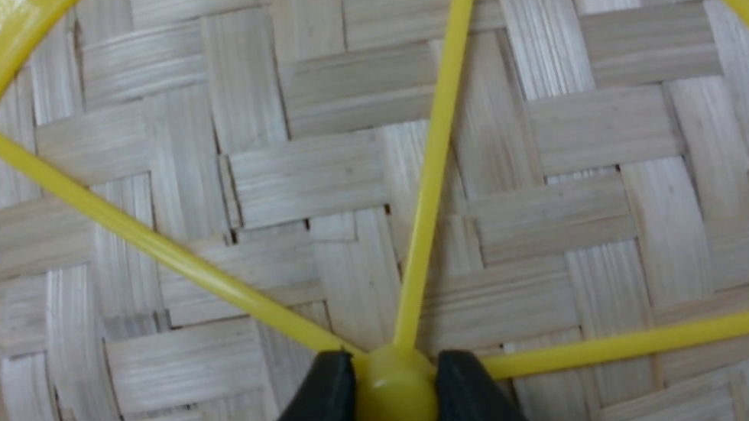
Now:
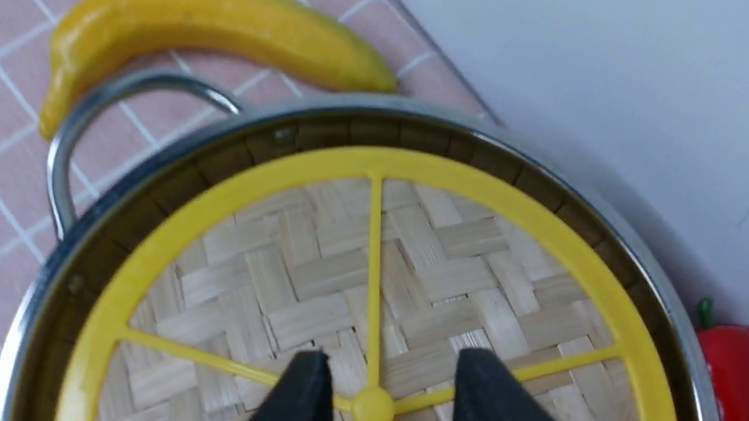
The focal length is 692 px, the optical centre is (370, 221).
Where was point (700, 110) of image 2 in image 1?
out of view
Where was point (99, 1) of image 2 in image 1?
out of view
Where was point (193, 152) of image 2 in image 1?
out of view
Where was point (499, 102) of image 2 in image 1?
out of view
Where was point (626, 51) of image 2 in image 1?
out of view
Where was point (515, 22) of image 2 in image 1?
out of view
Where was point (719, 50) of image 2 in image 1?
out of view
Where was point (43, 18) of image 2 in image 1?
out of view
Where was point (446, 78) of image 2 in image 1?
out of view
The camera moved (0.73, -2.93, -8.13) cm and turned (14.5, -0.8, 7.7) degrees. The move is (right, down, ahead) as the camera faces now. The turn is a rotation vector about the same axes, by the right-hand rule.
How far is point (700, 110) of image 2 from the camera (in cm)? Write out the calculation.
Match in image 1: out of view, so can't triangulate
Depth ~ 28.3 cm
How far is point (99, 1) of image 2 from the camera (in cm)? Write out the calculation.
Match in image 1: out of view, so can't triangulate
Depth ~ 39.7 cm
